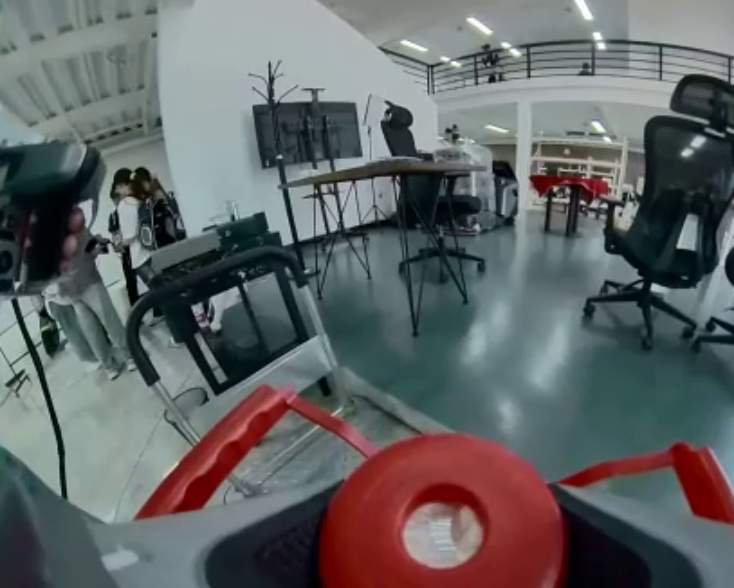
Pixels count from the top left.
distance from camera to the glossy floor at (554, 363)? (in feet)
I'd estimate 2.9 ft.
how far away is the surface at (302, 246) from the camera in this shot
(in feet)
About 11.6 ft.
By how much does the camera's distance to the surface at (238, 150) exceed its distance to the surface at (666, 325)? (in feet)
Close to 6.4 ft.
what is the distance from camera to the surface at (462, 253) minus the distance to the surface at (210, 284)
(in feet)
That's about 3.2 ft.
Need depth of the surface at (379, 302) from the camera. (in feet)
Roughly 5.6 ft.
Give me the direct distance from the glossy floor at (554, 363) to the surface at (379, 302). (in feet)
Around 3.5 ft, point to point.
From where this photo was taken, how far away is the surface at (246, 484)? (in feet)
Maybe 2.5 ft.
